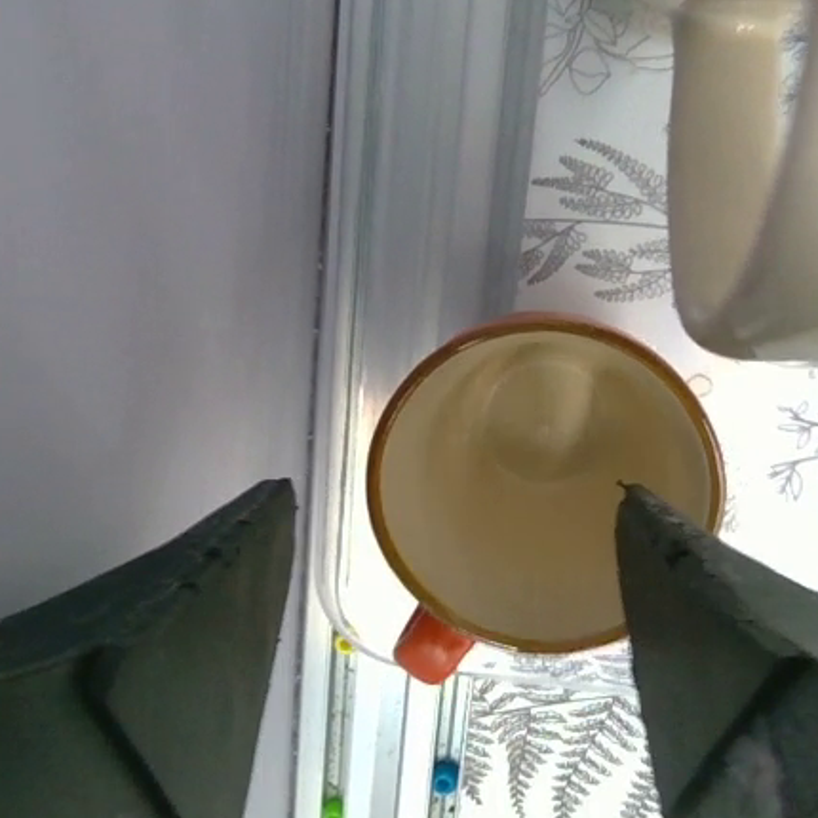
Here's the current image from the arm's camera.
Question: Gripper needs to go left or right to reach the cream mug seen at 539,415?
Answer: I'd say right.

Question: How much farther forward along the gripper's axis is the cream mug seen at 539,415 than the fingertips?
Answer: About 4.1 cm, forward only.

